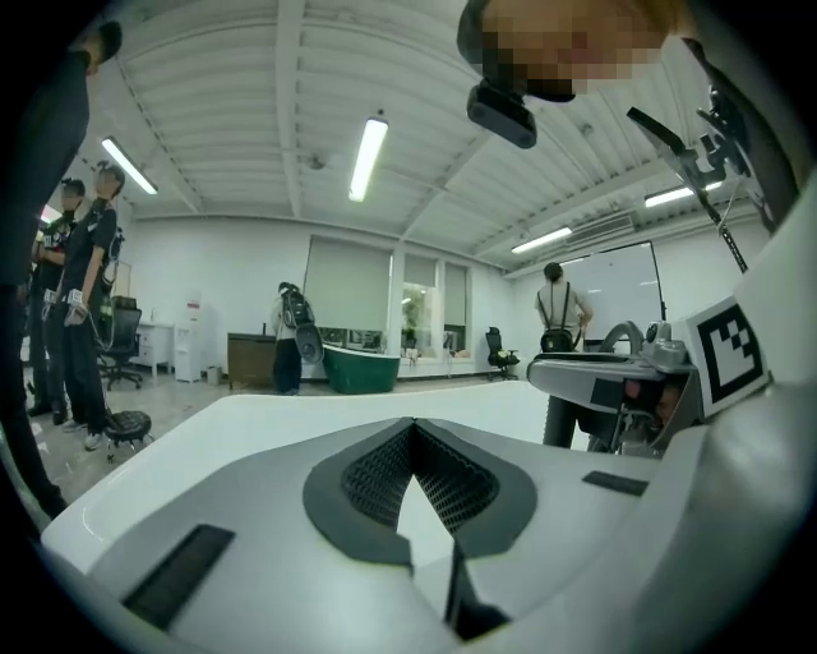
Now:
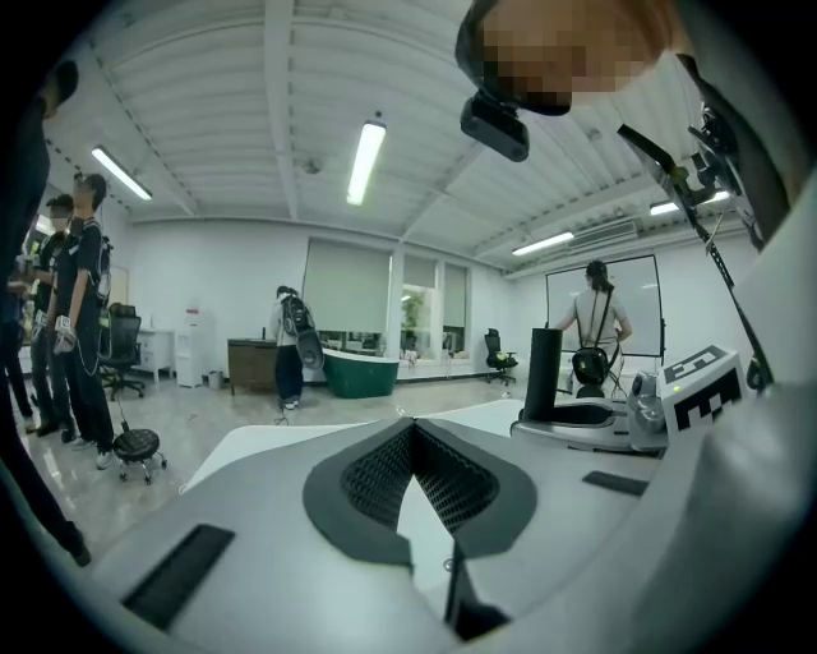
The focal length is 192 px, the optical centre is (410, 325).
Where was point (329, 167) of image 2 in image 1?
[333, 164]
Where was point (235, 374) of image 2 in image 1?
[234, 369]
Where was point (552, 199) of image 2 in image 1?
[549, 196]
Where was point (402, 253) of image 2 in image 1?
[403, 252]
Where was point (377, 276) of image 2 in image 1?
[377, 275]
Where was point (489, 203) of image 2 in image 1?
[488, 201]
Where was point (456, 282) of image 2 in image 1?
[456, 282]
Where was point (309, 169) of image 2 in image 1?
[313, 164]
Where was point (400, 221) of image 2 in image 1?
[400, 220]
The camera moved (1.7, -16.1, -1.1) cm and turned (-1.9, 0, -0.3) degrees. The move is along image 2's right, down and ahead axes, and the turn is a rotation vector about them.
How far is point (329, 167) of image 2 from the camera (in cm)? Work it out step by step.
Same point in image 1: (333, 164)
Lens distortion: too large to triangulate
Estimated depth ≈ 156.8 cm
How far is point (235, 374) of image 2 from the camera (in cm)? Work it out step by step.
Same point in image 1: (234, 369)
Lens distortion: too large to triangulate
Estimated depth ≈ 201.4 cm
